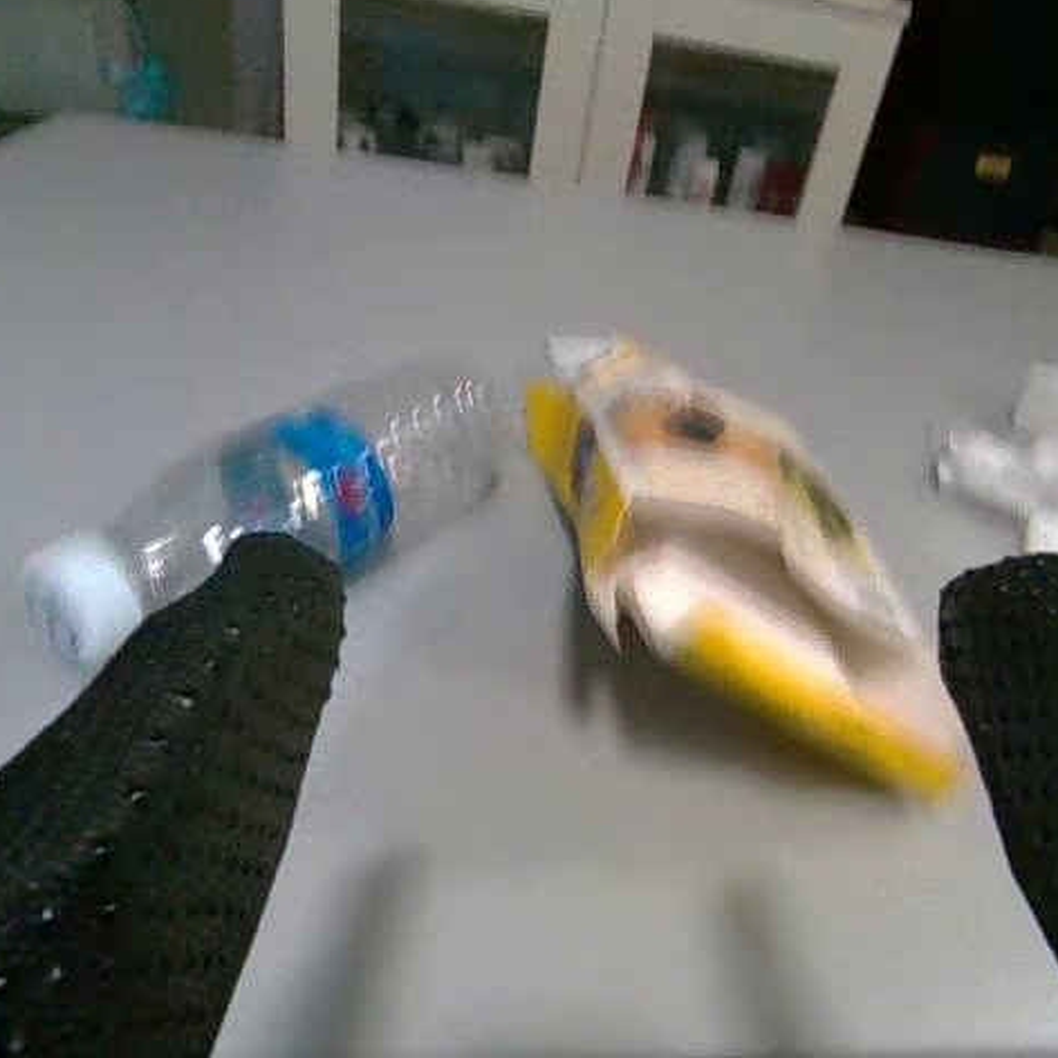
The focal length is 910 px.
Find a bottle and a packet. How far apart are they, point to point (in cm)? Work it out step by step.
Bottle: at (359, 474), depth ≈ 25.8 cm
Packet: at (718, 541), depth ≈ 23.8 cm
Offset across the image ≈ 10.0 cm
Depth offset = 25.8 - 23.8 = 2.0 cm
Distance = √(offset across the image² + depth offset²) = √(10.0² + 2.0²) = 10.2 cm
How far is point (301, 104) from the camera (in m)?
1.01
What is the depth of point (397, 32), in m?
1.00
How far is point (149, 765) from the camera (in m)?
0.06
